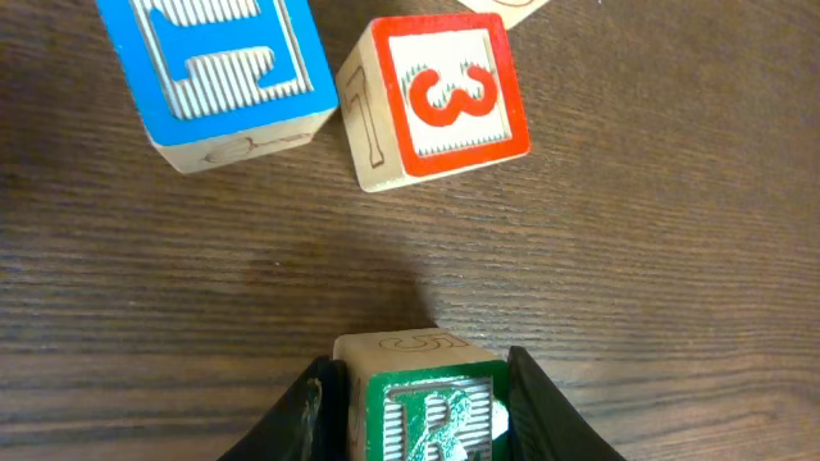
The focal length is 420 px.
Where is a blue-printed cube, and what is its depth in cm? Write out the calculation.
Location: (223, 58)
Edges: (131, 90), (320, 41)
Size in the image = √((320 − 131)² + (90 − 41)²) = 195 px
Physical size ≈ 3.0 cm
Distance from the camera = focal length × physical size ÷ size in the image = 420 × 3.0 ÷ 195 = 6.5 cm
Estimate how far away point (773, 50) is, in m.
0.178
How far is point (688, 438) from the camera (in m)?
0.154
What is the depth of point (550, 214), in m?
0.131
